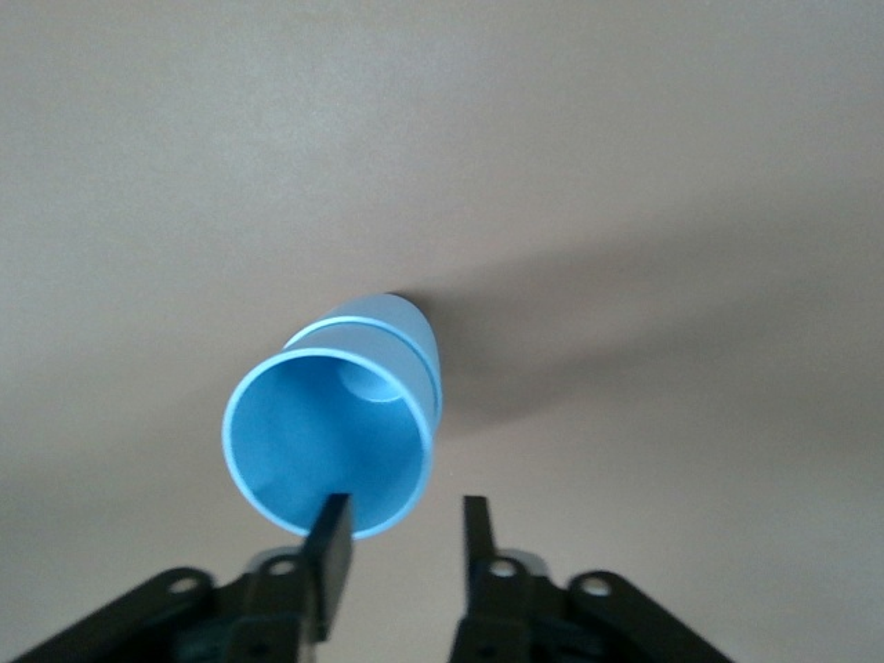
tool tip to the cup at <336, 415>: 14 centimetres.
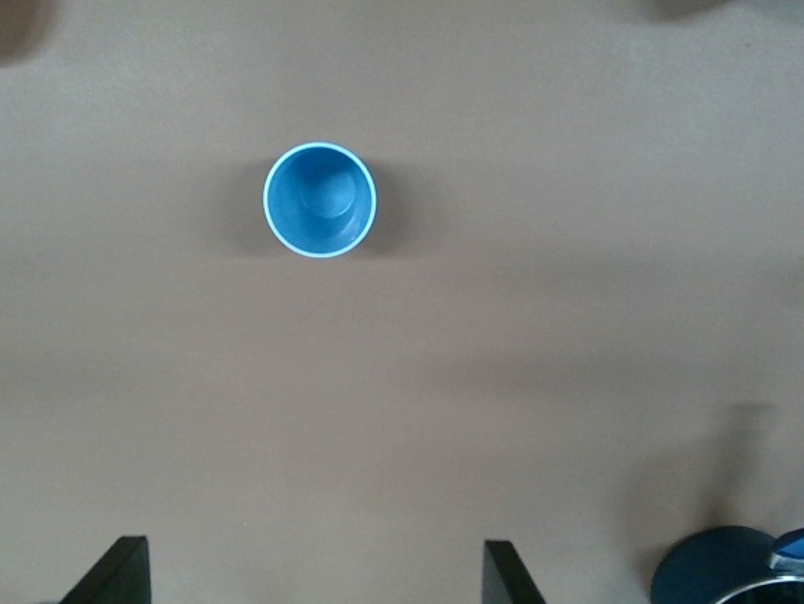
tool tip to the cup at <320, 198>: 38 centimetres.
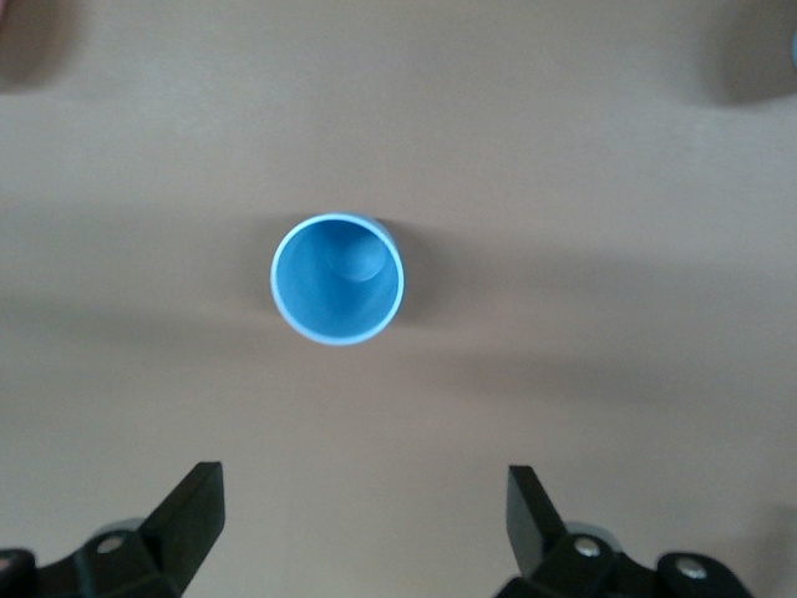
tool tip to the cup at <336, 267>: 24 centimetres.
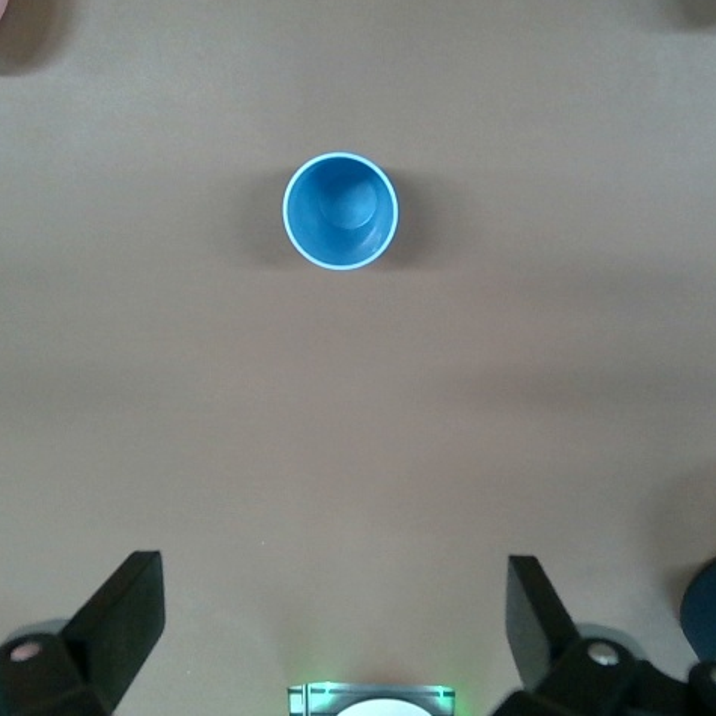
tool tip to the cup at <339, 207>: 38 centimetres.
